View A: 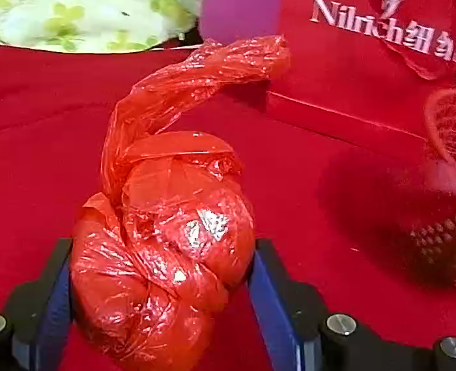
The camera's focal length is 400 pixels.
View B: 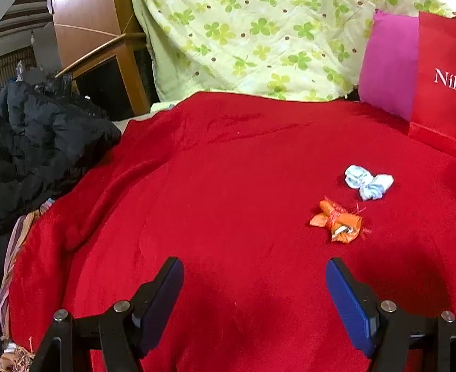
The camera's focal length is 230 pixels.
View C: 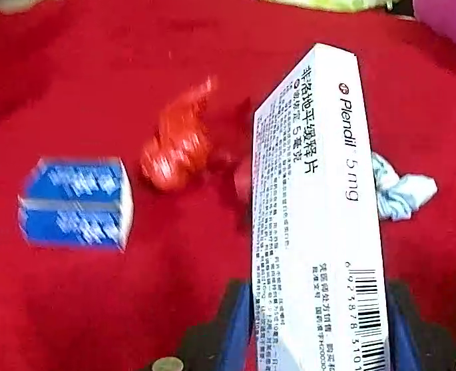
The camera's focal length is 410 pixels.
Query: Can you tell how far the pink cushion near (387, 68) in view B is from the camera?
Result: 49.3 cm
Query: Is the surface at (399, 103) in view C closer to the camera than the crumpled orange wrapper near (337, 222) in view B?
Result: No
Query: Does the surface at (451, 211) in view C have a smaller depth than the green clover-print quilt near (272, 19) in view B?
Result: Yes
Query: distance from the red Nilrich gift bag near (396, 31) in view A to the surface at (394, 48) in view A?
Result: 2.3 cm
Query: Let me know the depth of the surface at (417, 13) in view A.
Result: 44.1 cm
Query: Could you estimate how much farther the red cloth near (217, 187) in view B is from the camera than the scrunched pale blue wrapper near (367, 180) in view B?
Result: 12.4 cm
